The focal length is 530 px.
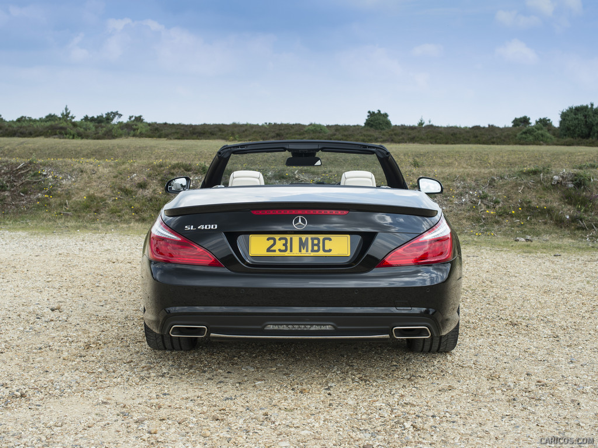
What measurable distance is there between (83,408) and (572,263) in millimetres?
7419

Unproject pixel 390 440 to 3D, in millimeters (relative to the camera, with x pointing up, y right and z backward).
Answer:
(-1008, 427, -2475)

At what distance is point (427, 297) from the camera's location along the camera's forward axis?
291 centimetres

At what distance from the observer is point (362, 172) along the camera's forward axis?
4.08 m

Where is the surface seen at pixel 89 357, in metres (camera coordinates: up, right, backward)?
(-0.93, -1.45, -3.68)

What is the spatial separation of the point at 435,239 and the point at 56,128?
44.7 meters

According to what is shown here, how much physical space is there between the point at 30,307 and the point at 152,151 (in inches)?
863

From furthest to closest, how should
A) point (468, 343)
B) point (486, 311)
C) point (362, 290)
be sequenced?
point (486, 311), point (468, 343), point (362, 290)

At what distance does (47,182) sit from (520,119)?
185 ft

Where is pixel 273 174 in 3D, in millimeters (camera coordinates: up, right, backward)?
(609, -317, -6496)

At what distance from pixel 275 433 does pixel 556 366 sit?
2102 mm

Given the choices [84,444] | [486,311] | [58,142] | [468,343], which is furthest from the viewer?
[58,142]

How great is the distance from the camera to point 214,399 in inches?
116

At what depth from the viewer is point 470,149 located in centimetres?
2564

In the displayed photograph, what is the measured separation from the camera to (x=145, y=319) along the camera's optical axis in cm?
329

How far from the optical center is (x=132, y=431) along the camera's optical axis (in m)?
2.55

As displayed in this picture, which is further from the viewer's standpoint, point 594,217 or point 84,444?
point 594,217

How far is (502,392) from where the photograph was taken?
309cm

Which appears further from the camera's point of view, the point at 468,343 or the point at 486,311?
the point at 486,311

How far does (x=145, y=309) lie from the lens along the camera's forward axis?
10.6ft

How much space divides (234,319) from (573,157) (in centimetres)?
2254

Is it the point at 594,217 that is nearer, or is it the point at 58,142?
the point at 594,217

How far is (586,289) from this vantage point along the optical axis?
6.17 metres
